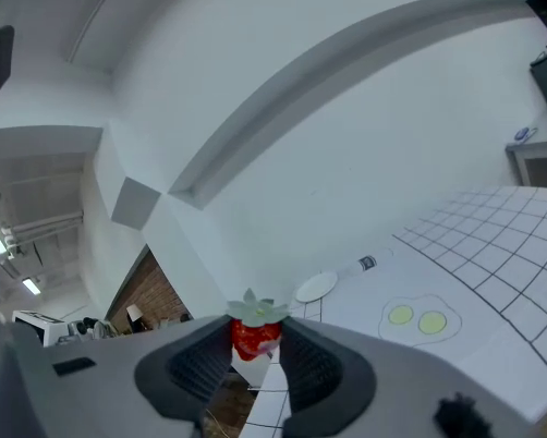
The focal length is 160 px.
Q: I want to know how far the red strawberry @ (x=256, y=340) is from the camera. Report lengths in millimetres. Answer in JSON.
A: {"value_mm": 88}
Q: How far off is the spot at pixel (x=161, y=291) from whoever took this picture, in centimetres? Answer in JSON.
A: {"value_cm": 127}
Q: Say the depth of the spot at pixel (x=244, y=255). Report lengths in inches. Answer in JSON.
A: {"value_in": 34}
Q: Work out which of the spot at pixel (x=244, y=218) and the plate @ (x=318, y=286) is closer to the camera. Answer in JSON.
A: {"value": "plate @ (x=318, y=286)"}
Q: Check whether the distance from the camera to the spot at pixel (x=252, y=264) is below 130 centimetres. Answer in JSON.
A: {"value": true}
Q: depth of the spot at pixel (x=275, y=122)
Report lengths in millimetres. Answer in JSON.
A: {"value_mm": 688}
